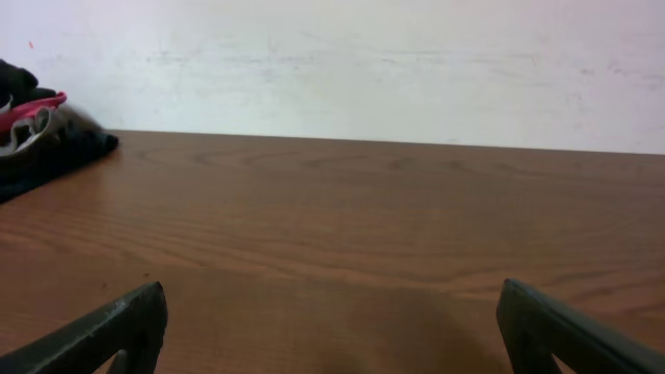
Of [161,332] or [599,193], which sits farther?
[599,193]

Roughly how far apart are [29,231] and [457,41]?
0.633 metres

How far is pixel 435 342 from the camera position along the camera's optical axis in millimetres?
269

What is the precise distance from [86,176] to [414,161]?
0.517 meters

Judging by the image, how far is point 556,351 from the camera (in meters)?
0.072

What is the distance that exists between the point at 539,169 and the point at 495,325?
12.89 inches

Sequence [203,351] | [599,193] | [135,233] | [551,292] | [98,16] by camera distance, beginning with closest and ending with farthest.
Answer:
[203,351]
[551,292]
[135,233]
[599,193]
[98,16]

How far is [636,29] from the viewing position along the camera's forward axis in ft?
1.532

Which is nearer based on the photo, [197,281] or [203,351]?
[203,351]

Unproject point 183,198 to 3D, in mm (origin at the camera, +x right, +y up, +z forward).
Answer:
(-200, -18, 461)

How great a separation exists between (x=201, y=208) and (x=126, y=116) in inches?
14.86

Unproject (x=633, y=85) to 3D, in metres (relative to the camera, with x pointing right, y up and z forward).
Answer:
(0.457, 0.150, 0.502)

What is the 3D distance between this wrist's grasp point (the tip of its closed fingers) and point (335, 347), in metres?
0.197

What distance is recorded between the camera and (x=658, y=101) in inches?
19.99

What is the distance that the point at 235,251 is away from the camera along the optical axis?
36.7 cm

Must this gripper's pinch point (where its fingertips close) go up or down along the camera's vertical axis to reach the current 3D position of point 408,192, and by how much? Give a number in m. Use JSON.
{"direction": "up", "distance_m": 0.025}

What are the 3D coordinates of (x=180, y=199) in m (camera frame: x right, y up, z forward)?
(-0.205, -0.020, 0.461)

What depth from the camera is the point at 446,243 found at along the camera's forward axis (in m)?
0.371

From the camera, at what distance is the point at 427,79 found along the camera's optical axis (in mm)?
546

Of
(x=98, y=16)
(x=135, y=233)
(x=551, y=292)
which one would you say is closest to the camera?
(x=551, y=292)

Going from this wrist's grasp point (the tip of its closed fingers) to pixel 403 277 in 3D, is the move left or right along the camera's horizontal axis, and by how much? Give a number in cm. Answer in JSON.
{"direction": "right", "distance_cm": 7.3}

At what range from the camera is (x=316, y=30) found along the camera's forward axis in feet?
1.761

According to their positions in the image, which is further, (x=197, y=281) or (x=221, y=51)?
(x=221, y=51)

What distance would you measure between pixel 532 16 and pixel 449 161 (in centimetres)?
23.5

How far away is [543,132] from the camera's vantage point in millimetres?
558

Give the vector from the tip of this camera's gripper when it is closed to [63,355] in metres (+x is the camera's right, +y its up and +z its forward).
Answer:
(-0.048, 0.004, -0.035)

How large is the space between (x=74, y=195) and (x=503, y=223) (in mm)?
576
